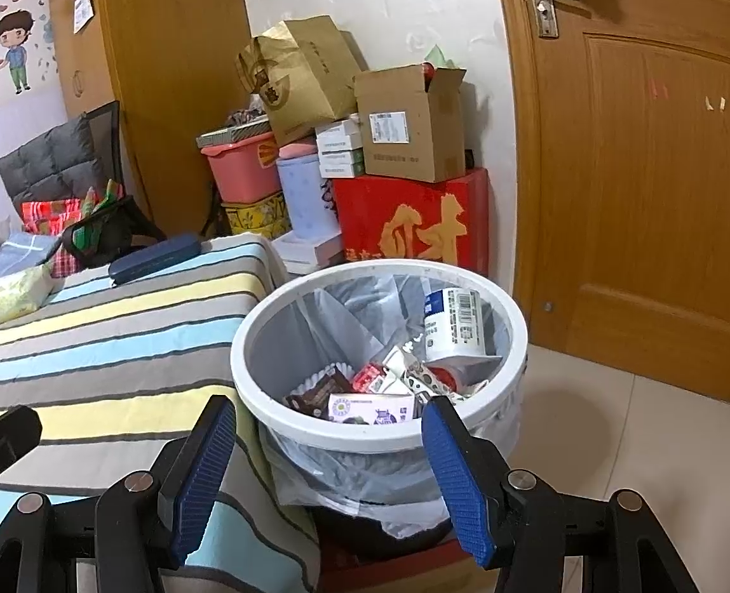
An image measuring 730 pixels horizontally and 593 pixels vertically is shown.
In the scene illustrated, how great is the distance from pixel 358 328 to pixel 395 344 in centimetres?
4.6

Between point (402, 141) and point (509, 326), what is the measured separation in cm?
65.8

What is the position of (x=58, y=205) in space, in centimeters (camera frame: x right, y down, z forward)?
(-85.9, -27.1, 83.4)

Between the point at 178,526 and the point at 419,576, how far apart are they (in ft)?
1.839

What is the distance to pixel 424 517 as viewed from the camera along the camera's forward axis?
25.5cm

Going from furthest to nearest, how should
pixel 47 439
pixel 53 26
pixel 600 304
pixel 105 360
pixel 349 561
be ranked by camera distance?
pixel 53 26 > pixel 600 304 > pixel 349 561 > pixel 105 360 > pixel 47 439

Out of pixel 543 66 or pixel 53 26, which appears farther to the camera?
pixel 53 26

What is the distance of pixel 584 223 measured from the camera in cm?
80.0

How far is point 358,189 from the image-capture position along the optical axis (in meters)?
0.991

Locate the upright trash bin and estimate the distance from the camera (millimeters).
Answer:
[378, 439], 210 millimeters

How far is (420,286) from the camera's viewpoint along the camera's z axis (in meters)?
0.400

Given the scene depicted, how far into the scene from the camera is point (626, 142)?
648 mm

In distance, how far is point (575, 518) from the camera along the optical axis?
65 mm

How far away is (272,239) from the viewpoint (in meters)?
1.218

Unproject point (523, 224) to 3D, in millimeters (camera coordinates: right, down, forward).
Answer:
(397, -179, 905)

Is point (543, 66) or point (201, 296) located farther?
point (543, 66)

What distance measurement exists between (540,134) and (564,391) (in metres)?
0.614

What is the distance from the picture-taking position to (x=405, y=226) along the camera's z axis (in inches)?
38.08
